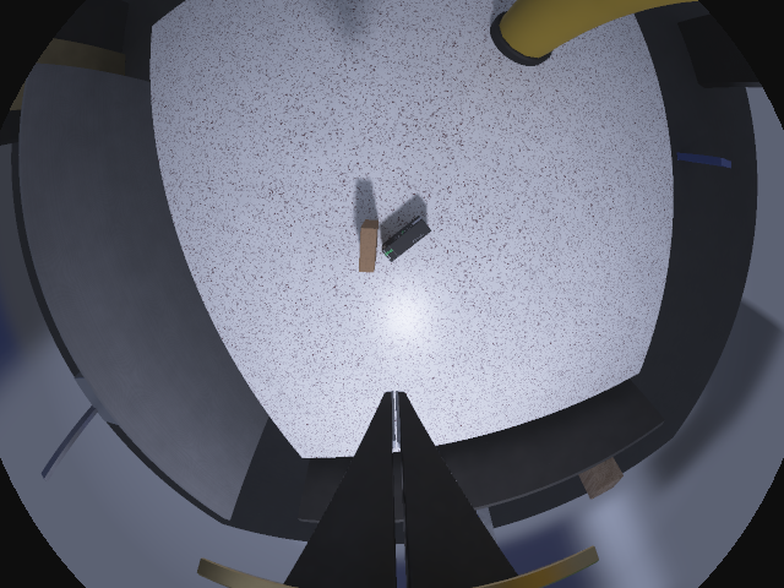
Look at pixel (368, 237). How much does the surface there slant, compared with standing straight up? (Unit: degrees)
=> 90
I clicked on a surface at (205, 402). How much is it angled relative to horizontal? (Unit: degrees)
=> 90
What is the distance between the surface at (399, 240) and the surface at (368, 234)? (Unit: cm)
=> 4.5
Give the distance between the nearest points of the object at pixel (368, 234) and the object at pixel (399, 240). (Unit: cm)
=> 0.6
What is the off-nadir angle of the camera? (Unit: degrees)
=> 24
